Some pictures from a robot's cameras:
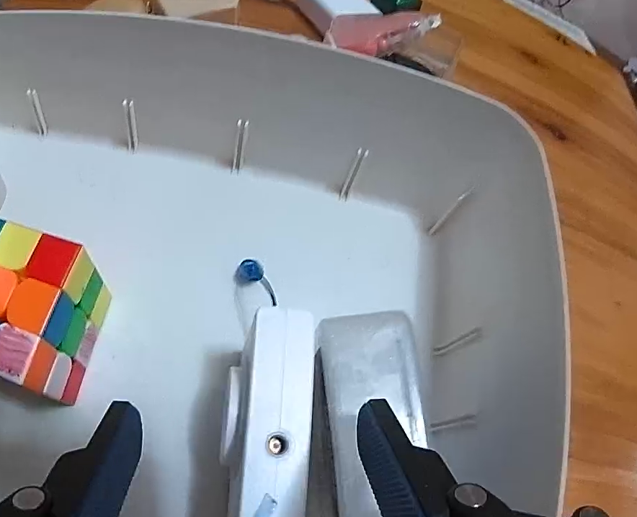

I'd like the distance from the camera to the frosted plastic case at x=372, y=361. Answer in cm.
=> 14.1
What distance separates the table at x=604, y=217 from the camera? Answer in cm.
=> 30.0
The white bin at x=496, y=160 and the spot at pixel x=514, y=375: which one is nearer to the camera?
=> spot at pixel x=514, y=375
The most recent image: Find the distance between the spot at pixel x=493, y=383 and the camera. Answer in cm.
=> 16.2
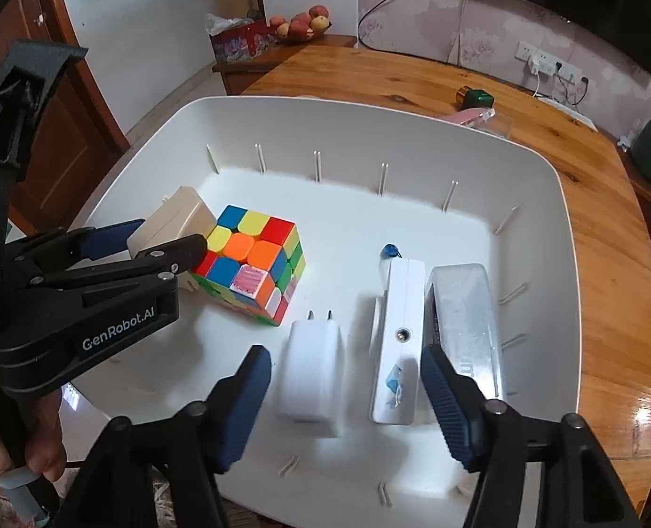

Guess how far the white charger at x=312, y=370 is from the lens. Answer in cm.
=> 14.2
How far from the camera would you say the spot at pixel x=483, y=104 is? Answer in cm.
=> 29.4
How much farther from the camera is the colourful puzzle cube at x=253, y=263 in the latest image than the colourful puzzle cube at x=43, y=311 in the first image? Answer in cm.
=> 3.9
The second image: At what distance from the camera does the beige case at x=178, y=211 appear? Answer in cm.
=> 15.9
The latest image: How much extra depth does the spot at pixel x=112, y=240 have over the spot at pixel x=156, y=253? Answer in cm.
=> 2.9
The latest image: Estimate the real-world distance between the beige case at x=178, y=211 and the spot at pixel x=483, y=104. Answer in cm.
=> 36.5
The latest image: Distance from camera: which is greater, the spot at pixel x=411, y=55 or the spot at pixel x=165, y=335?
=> spot at pixel x=411, y=55
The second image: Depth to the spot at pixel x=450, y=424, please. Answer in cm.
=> 7.5
